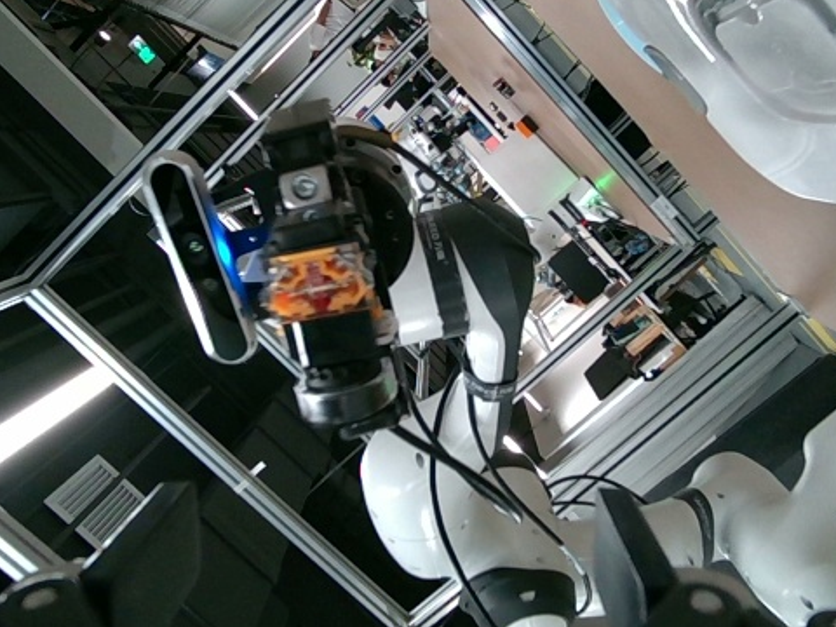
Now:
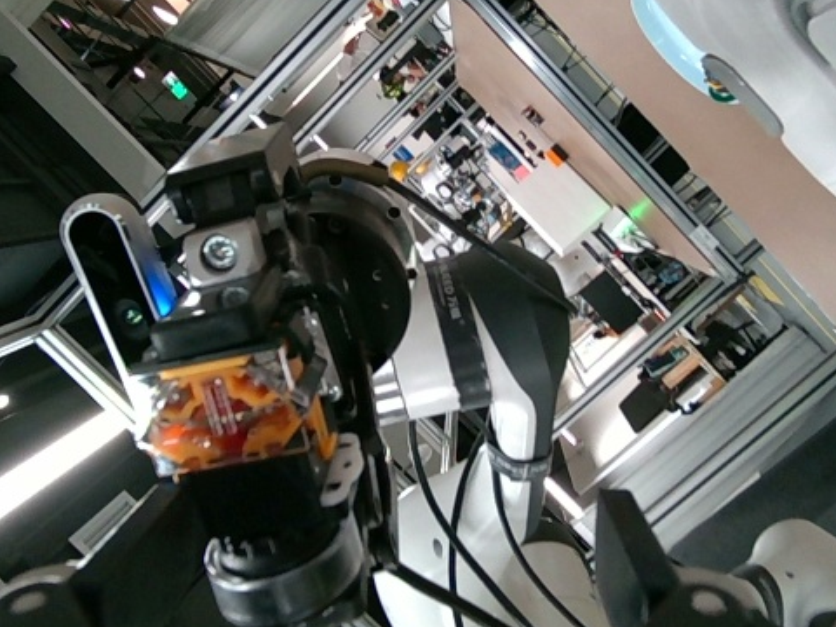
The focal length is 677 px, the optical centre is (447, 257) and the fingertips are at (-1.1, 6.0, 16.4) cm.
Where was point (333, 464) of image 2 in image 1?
[381, 323]
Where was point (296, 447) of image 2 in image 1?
[363, 307]
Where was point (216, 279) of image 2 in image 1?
[304, 203]
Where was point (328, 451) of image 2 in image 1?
[378, 315]
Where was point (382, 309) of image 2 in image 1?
[393, 241]
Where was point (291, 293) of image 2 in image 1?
[349, 215]
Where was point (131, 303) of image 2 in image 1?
[194, 236]
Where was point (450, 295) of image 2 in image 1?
[436, 240]
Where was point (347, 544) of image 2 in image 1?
[386, 380]
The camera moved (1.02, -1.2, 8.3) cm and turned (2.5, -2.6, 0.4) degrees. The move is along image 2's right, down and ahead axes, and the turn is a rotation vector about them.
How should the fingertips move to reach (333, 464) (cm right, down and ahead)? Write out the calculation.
In image 1: (381, 323)
Lens distortion: small
Without the rotation = (381, 323) rotated by (-2.5, 2.6, -0.4) degrees = (412, 353)
Shift in y = 353 - 464 = -111 px
Pixels from centre = 353 - 257 = 96 px
Depth = (focal length * move down - pixels from centre * move ahead) / shift = (677 * (-1.2) - 96 * 8.3) / (-111) = (-812.4 - 796.8) / (-111) = -1609.2 / (-111) = 14.5 cm
Right of the camera = (x - centre x) * depth / focal length = (333 - 447) * 14.5 / 677 = -2.4 cm
Down from the camera = (y - centre y) * depth / focal length = (464 - 257) * 14.5 / 677 = 4.4 cm
Offset = (right, down, depth) - fingertips = (-2.4, 4.4, 14.5) - (-1.1, 6.0, 16.4) = (-1.3, -1.6, -1.9) cm
Between the fingers? maybe
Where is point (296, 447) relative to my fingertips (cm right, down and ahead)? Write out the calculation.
In image 1: (363, 307)
Lens distortion: small
Without the rotation = (363, 307) rotated by (-2.5, 2.6, -0.4) degrees = (394, 337)
Shift in y = 337 - 447 = -110 px
Pixels from centre = 337 - 257 = 80 px
Depth = (focal length * move down - pixels from centre * move ahead) / shift = (677 * (-1.2) - 80 * 8.3) / (-110) = (-812.4 - 664) / (-110) = -1476.4 / (-110) = 13.4 cm
Right of the camera = (x - centre x) * depth / focal length = (296 - 447) * 13.4 / 677 = -3.0 cm
Down from the camera = (y - centre y) * depth / focal length = (447 - 257) * 13.4 / 677 = 3.8 cm
Offset = (right, down, depth) - fingertips = (-3.0, 3.8, 13.4) - (-1.1, 6.0, 16.4) = (-1.9, -2.2, -3.0) cm
Between the fingers? no
